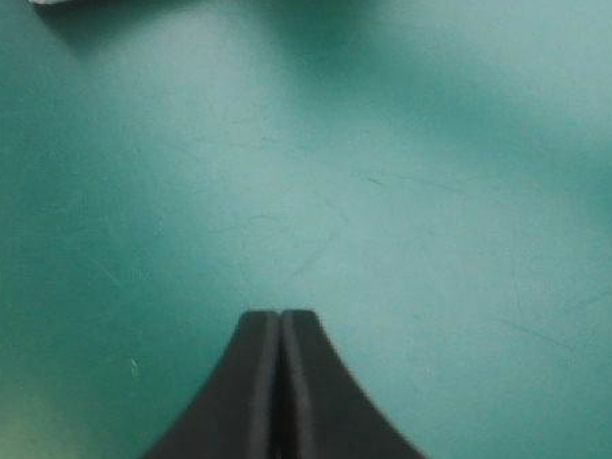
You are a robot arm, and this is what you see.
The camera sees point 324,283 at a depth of 33.6cm.
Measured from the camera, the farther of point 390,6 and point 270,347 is point 390,6.
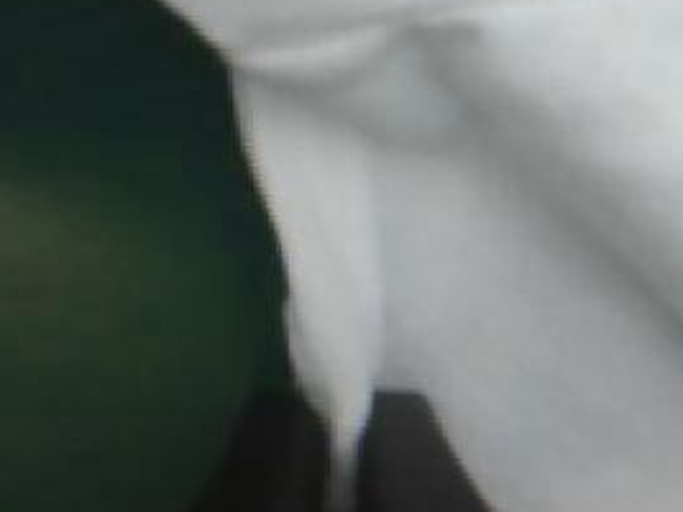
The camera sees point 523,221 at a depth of 11.0cm.
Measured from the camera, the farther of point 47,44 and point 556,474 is point 556,474.
